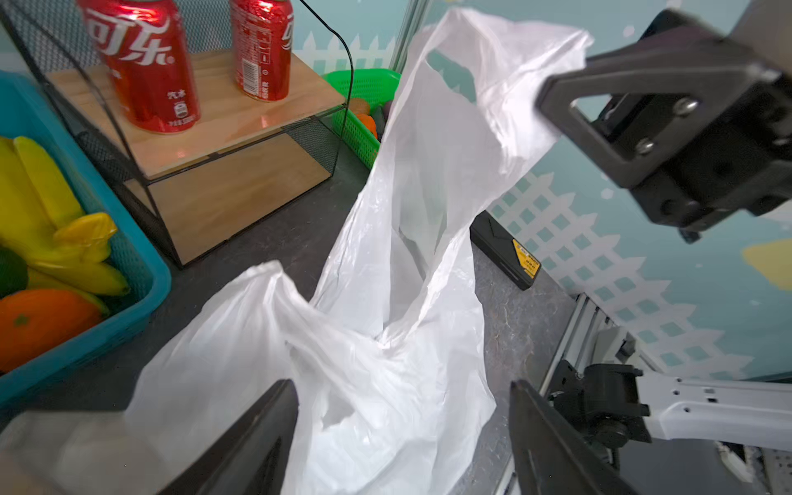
Q: Is it a move to the right to line the TCP up with the teal bin at 86,346?
A: No.
Q: Would moving the gripper 5 cm in its pointing direction leave it still before the teal bin at 86,346?
A: Yes.
